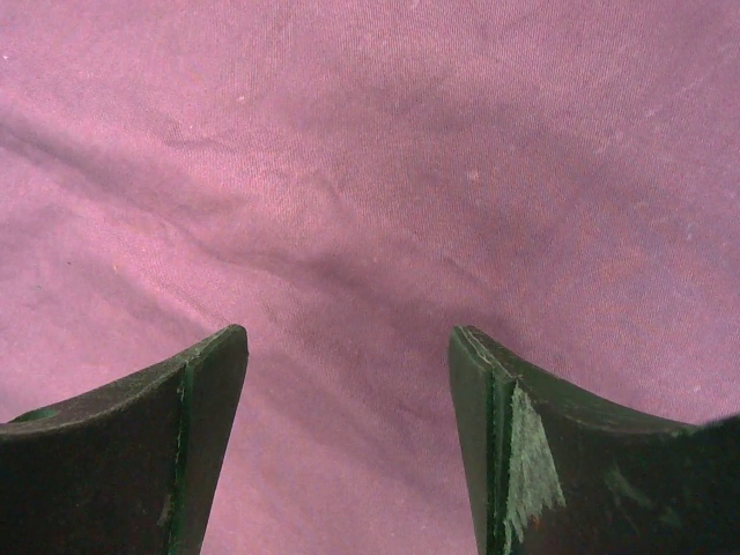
Input: Is the spot at pixel [672, 353] at less than 80 millimetres from the camera?
Output: no
Input: Quick one: depth of the spot at pixel [531, 80]?
Output: It's about 155 millimetres away.
Input: Say the depth of the spot at pixel [708, 328].
Output: About 158 millimetres.
Input: Distance of the spot at pixel [17, 236] from the lens?
Output: It's roughly 228 millimetres from the lens.
Input: Work out how far the spot at pixel [627, 72] is from the camera's viewpoint.
Output: Its depth is about 147 millimetres.
